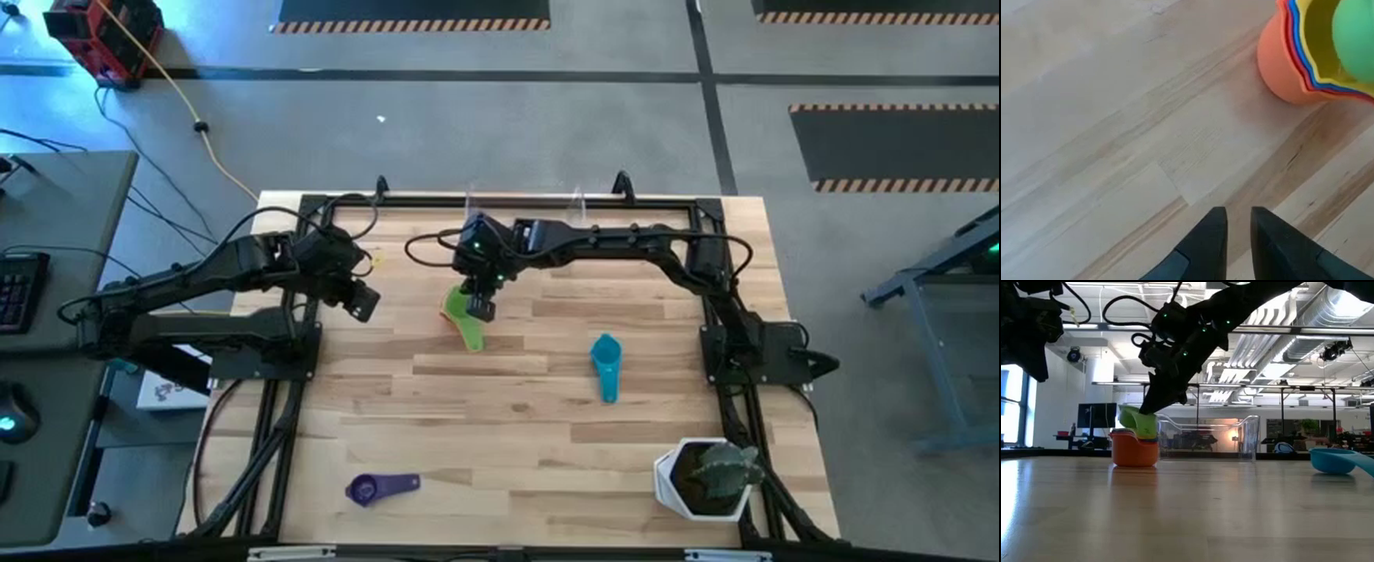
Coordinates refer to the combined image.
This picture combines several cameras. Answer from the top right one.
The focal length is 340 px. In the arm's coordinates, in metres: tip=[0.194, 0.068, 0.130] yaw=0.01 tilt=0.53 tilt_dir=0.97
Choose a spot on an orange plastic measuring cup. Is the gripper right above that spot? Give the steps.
Orange plastic measuring cup: at (1286, 60)
Where the gripper would land: (1162, 206)
Error right in the picture ≈ 0.075 m
Error up in the picture ≈ 0.100 m
Picture right, in the arm's axes = (cos(yaw), sin(yaw)) = (cos(0.01), sin(0.01)) = (1.000, 0.010)
Picture up, in the arm's axes = (-sin(yaw), cos(yaw)) = (-0.010, 1.000)
Move = error right × picture right + error up × picture up = 0.075 × (1.000, 0.010) + 0.100 × (-0.010, 1.000) = (0.074, 0.101) m
Goal = tip + move = (0.194, 0.068) + (0.074, 0.101) = (0.268, 0.169) m
Length of the move = √(0.074² + 0.101²) = 0.125 m
Lined up (within 0.02 m)? 0.125 ≥ 0.02, so no
